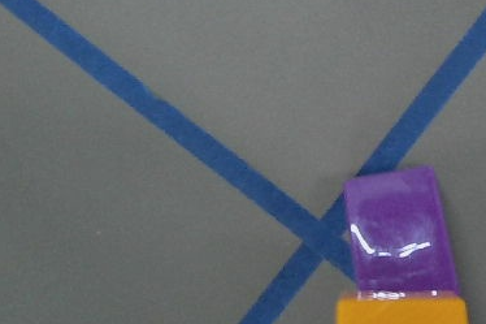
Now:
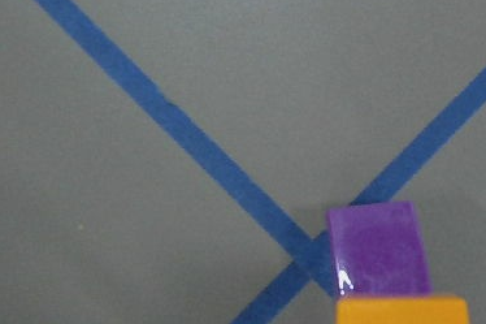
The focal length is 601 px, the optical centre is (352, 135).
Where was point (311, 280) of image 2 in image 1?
[323, 259]
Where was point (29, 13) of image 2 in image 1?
[14, 29]
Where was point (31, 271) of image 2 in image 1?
[61, 278]
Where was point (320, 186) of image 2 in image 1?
[320, 164]
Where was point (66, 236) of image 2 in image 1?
[86, 242]
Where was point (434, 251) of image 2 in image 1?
[448, 217]
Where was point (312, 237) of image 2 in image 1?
[319, 217]
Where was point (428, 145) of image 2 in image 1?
[429, 105]
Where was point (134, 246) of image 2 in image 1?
[149, 245]
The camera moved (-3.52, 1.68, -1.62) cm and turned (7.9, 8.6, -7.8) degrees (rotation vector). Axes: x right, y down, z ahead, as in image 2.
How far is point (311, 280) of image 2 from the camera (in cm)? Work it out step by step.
In image 1: (323, 259)
Lens distortion: small
With the camera's turn undone = (323, 259) rotated by (-7.9, -8.6, 7.8) degrees = (205, 340)
Disparity in x = 205 - 311 = -106 px
Pixels from centre = 205 - 352 = -147 px
Depth = (focal length · move right - pixels from centre · move ahead) / disparity = (601 · (-3.52) - (-147) · (-1.62)) / (-106) = (-2115.52 - 238.14) / (-106) = -2353.66 / (-106) = 22.2 cm
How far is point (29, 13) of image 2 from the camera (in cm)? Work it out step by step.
In image 1: (14, 29)
Lens distortion: small
With the camera's turn undone = (14, 29) rotated by (-7.9, -8.6, 7.8) degrees = (-93, 52)
Disparity in x = -93 - 29 = -122 px
Pixels from centre = -93 - 352 = -445 px
Depth = (focal length · move right - pixels from centre · move ahead) / disparity = (601 · (-3.52) - (-445) · (-1.62)) / (-122) = (-2115.52 - 720.9) / (-122) = -2836.42 / (-122) = 23.2 cm
